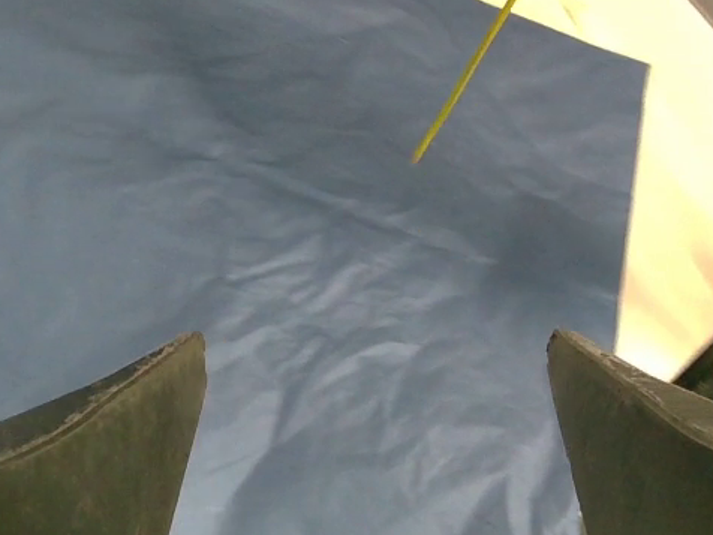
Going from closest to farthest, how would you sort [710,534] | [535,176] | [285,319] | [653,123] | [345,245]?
1. [710,534]
2. [285,319]
3. [345,245]
4. [535,176]
5. [653,123]

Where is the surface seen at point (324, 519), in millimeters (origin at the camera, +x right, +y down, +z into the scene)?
(-19, 154, 357)

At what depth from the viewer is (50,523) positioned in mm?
81

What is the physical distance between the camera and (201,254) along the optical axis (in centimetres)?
41.2

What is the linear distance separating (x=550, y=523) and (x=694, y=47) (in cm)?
55.0

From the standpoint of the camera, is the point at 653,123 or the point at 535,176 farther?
the point at 653,123

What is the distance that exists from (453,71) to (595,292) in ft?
0.777

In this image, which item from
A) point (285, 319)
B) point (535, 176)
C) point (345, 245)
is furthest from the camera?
point (535, 176)

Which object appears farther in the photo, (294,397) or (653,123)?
(653,123)

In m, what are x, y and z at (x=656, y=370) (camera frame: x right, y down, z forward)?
(0.244, 0.084, 0.460)

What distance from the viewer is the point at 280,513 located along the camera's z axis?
35.4cm

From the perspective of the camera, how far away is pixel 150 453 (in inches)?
4.52

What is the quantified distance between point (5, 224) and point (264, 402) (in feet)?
0.672

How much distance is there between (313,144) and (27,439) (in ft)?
1.333

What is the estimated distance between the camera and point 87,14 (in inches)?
18.49

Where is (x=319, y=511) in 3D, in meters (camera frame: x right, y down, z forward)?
(-0.022, 0.150, 0.358)

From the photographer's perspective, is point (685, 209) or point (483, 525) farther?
point (685, 209)

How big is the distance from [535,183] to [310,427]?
0.929 ft

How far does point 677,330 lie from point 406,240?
0.246 meters

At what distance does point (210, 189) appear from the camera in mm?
434

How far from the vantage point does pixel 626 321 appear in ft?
1.543

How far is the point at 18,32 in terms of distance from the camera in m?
0.449

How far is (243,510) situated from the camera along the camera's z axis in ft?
1.149
